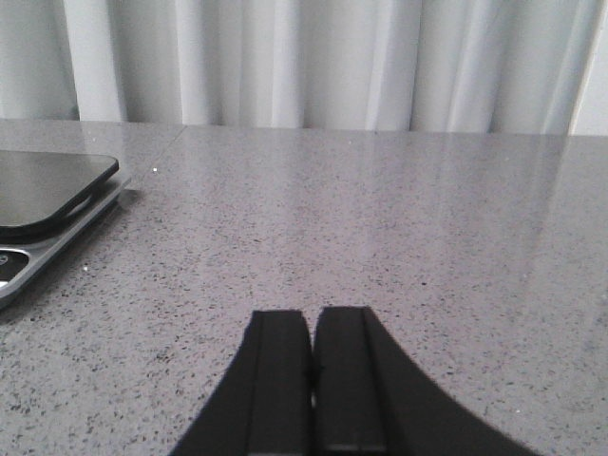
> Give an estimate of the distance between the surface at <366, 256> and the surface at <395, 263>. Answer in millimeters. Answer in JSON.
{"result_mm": 23}
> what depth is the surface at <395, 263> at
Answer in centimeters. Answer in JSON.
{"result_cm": 34.4}
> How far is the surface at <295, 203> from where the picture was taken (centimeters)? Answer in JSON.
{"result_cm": 43.7}
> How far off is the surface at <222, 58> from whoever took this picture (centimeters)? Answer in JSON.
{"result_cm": 68.3}
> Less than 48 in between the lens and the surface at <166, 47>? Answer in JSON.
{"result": true}
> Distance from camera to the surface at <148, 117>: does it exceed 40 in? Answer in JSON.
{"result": false}
